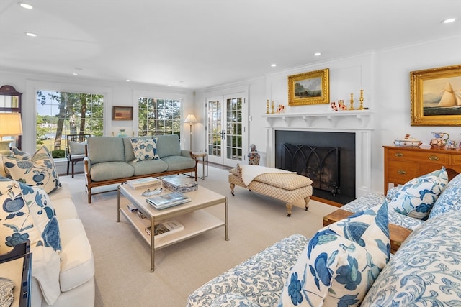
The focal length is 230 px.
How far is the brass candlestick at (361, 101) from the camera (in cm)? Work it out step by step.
Edge pixels: (361, 89), (361, 110)
Actual size ≈ 31.8 cm
Size in the image = 110 - 89 = 21 px
Distance = focal length · actual size / size in the image = 230 · 31.8 / 21 = 348.3 cm
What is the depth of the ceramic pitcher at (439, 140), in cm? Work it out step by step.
Edge pixels: (430, 140), (448, 140)
Actual size ≈ 22.5 cm
Size in the image = 448 - 430 = 18 px
Distance = focal length · actual size / size in the image = 230 · 22.5 / 18 = 287.5 cm
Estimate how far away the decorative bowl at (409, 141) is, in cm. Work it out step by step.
Edge pixels: (393, 141), (422, 143)
Actual size ≈ 39.2 cm
Size in the image = √((422 - 393)² + (143 - 141)²) = 29 px
Distance = focal length · actual size / size in the image = 230 · 39.2 / 29 = 310.9 cm
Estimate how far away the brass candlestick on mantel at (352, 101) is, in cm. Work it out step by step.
Edge pixels: (351, 93), (351, 110)
Actual size ≈ 27.2 cm
Size in the image = 110 - 93 = 17 px
Distance = focal length · actual size / size in the image = 230 · 27.2 / 17 = 368.0 cm
